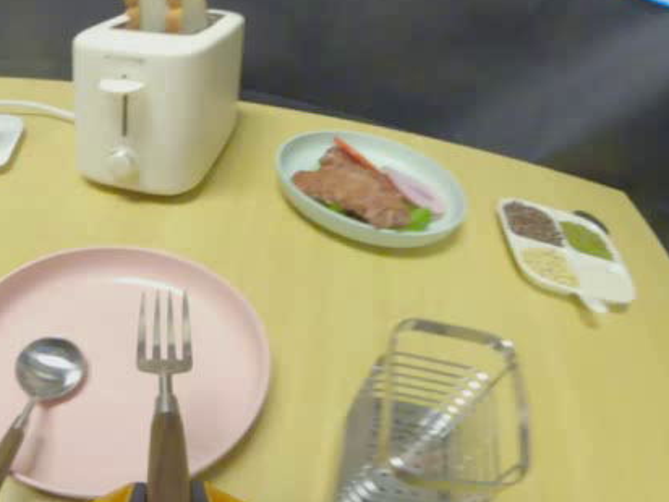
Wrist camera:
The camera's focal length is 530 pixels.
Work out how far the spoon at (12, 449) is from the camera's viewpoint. ~214 mm
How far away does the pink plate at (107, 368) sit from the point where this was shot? ~314 mm
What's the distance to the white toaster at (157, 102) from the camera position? ~419 mm
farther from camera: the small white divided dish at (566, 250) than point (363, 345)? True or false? True
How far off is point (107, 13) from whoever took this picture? ~722 mm
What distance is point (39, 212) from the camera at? ~440 mm
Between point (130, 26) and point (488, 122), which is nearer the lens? Point (130, 26)
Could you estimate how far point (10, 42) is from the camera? ~730 mm
